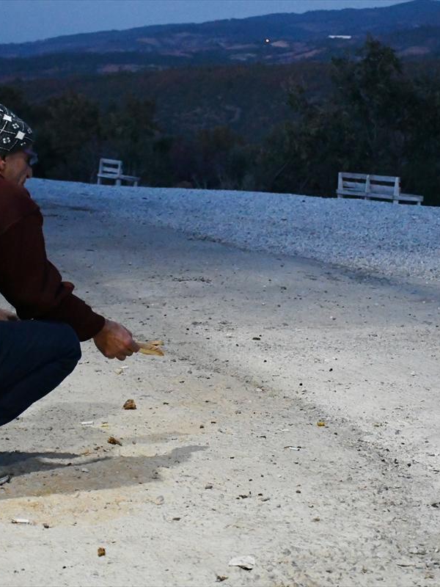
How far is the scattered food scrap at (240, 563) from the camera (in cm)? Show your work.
Edges: (228, 562), (255, 562)
Physical span ≈ 9.6 cm
Span in the image = 255 − 228 = 27 px
Focal length ≈ 930 px
Depth = focal length × physical span / span in the image = 930 × 9.6 / 27 = 330.7 cm
